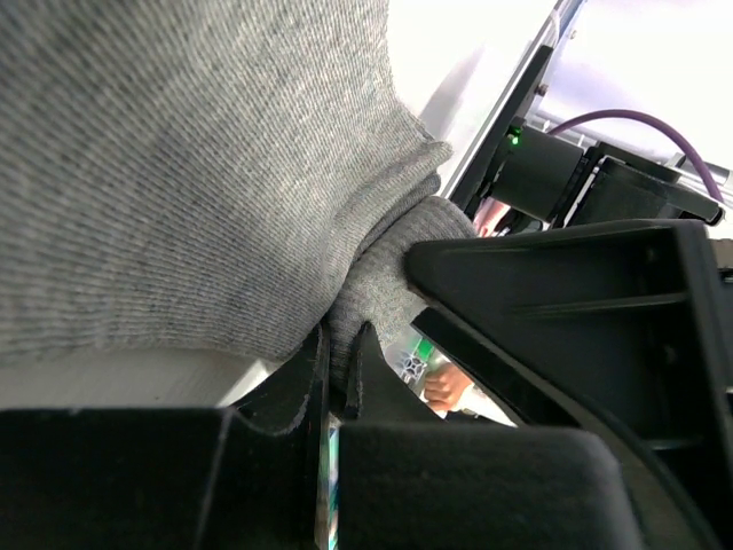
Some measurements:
what is distance of pixel (x=246, y=462) to the camera
About 4.2 cm
Less than 4 cm from the camera: is that where pixel (x=135, y=127) is? Yes or no?
No
How much further away from here is pixel (x=671, y=40) than pixel (x=668, y=212)?
About 21.0 cm
Need depth of pixel (x=297, y=237) from the camera.
About 11.5 cm
